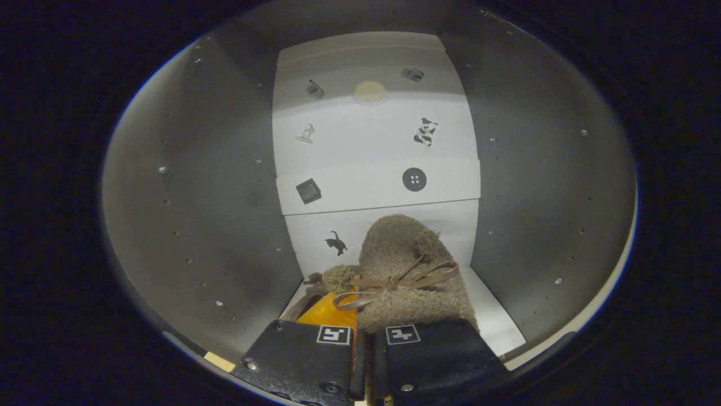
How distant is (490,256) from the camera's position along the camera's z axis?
0.243 m

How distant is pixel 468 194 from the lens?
267 millimetres

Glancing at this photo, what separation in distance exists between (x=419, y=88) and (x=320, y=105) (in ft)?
0.555

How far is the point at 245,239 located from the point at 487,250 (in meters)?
0.365

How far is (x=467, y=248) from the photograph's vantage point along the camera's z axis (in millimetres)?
300

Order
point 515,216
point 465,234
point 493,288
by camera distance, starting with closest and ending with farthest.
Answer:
point 515,216
point 493,288
point 465,234

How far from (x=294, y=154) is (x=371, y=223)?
178mm

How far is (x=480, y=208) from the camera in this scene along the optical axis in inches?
10.64

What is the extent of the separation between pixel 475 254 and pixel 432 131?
0.859 feet

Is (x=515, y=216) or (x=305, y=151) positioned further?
(x=305, y=151)

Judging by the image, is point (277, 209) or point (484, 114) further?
point (277, 209)

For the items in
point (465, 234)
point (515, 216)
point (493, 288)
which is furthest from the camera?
point (465, 234)

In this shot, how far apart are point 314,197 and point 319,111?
163 millimetres

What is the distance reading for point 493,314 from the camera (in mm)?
180

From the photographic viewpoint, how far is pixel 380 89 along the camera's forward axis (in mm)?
240

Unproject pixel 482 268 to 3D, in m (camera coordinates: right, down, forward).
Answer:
(0.208, 0.119, 0.267)

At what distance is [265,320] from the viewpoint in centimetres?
19.1

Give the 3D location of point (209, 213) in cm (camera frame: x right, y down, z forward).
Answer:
(-16.9, 0.4, 14.5)

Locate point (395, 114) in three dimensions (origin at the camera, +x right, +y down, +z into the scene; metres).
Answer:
(0.046, -0.172, 0.249)

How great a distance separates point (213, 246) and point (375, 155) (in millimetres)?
256

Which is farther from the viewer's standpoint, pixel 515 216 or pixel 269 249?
pixel 269 249

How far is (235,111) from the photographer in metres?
0.168

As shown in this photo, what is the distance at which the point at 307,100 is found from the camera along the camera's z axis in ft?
0.817
